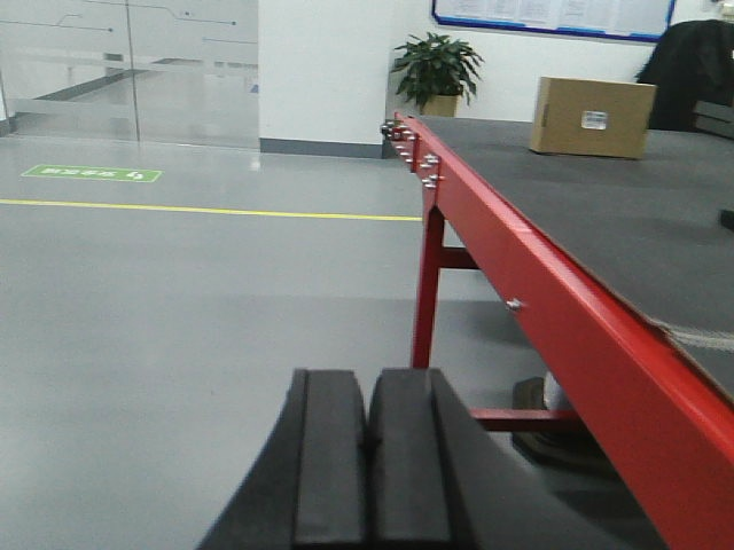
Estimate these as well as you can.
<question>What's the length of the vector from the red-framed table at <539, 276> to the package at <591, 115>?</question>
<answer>27.7 in.</answer>
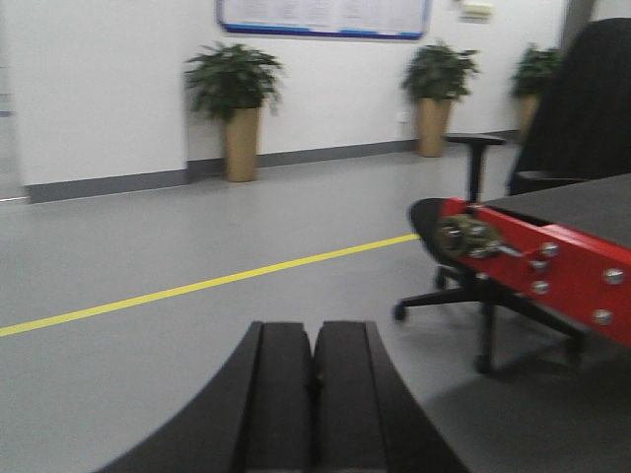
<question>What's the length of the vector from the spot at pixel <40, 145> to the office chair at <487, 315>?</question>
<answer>101.7 in.</answer>
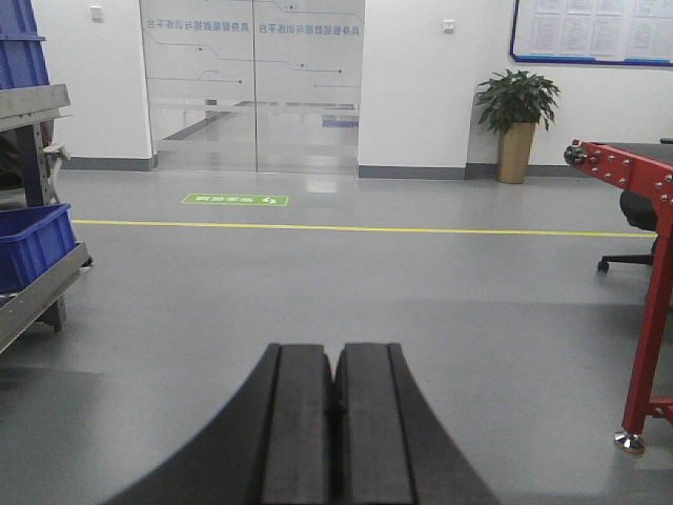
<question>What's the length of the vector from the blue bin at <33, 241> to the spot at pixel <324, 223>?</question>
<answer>77.3 in.</answer>
